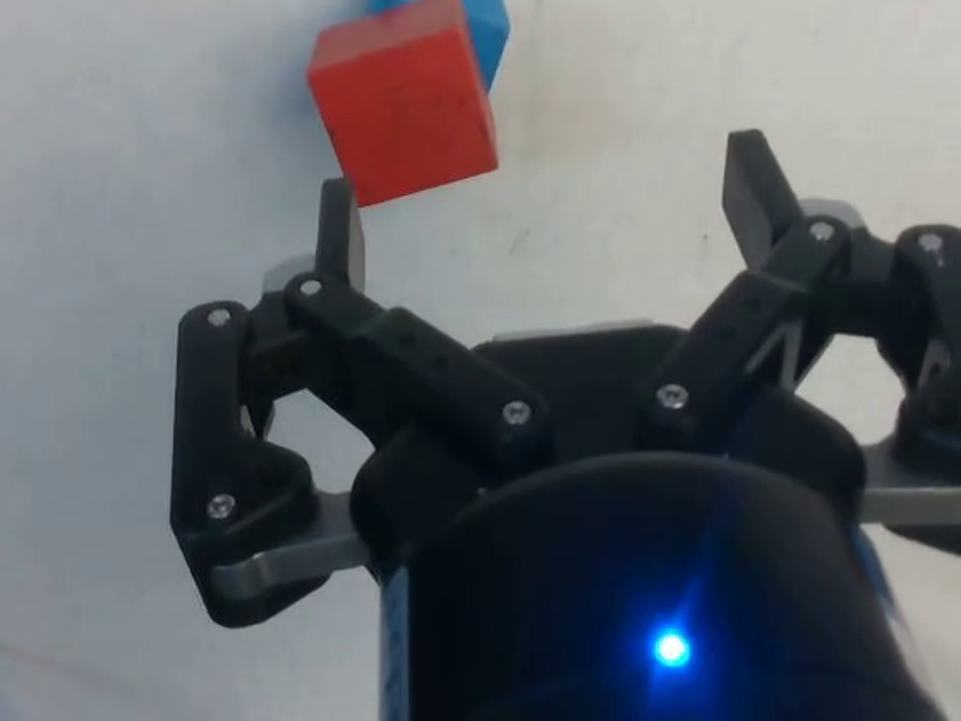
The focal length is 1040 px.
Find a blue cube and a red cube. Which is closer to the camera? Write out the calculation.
Blue cube: at (488, 24), depth: about 36.3 cm
Red cube: at (402, 96), depth: about 32.4 cm
Depths: 32.4 < 36.3
Answer: red cube
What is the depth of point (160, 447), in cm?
52.5
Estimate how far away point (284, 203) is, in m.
0.45
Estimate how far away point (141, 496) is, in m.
0.54
